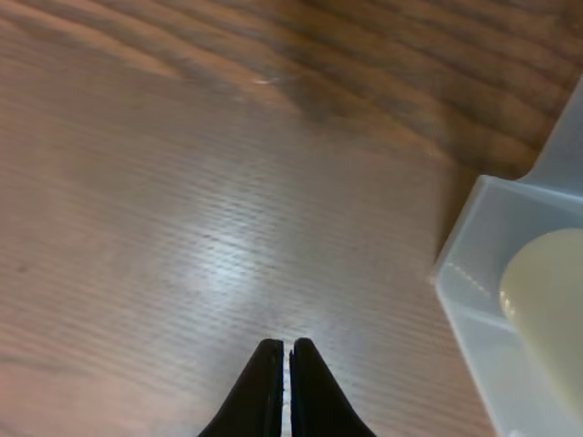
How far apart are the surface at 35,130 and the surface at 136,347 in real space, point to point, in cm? ~13.2 centimeters.
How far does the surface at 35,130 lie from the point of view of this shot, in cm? ~19.4 centimeters.
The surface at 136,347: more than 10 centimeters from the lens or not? Yes.
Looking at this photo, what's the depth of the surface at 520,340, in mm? ~219 millimeters.
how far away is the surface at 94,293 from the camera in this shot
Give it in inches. ~8.6 inches.
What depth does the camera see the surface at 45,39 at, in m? ~0.182 meters.
